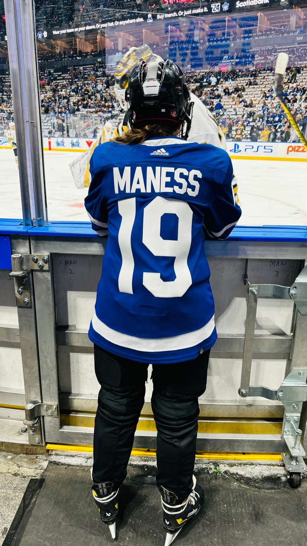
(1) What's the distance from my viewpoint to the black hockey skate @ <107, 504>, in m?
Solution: 1.88
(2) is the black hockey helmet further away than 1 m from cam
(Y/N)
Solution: Y
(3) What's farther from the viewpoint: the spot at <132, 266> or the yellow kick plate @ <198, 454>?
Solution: yellow kick plate @ <198, 454>
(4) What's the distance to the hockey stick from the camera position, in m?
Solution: 2.27
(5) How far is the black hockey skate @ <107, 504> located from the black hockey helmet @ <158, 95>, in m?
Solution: 1.43
